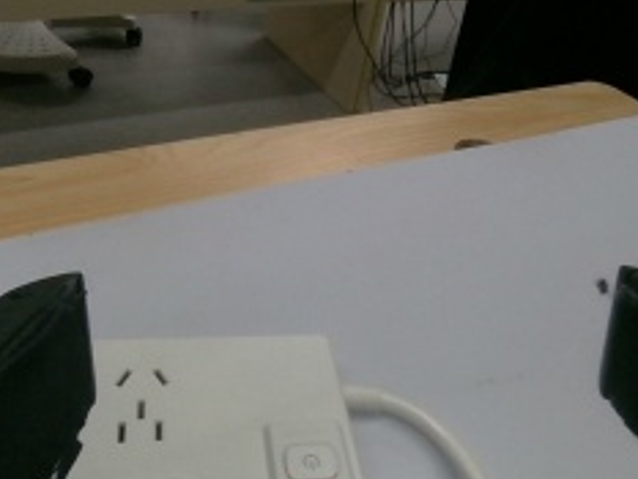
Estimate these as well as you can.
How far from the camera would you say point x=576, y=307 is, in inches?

About 13.1 inches.

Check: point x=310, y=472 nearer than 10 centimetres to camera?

No.

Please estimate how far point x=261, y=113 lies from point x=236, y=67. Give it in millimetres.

About 313 millimetres.

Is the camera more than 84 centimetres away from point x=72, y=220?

No.

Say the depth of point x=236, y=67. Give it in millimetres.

About 1952 millimetres.

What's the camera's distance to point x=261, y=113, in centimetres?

About 173.3 centimetres.

